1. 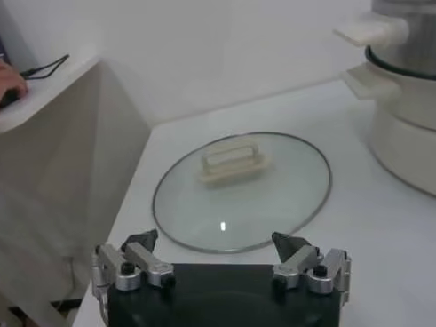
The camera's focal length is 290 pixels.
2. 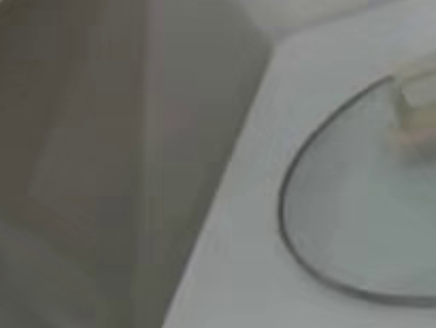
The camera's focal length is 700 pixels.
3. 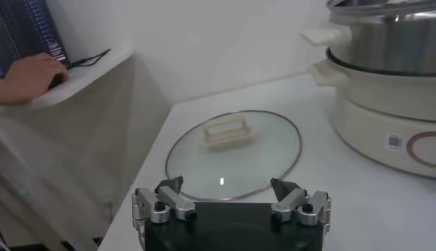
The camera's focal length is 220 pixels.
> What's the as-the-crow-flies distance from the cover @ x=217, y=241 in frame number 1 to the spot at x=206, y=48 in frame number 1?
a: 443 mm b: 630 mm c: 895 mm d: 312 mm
a: 443 mm
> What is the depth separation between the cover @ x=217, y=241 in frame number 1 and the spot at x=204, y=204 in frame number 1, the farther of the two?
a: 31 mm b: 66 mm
b: 66 mm
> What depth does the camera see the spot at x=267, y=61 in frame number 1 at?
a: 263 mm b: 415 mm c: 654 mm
c: 654 mm
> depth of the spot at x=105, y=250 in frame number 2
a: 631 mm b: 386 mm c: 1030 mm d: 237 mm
c: 1030 mm
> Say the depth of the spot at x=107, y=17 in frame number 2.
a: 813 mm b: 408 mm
a: 813 mm
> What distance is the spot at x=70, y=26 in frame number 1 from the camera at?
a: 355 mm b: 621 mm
b: 621 mm
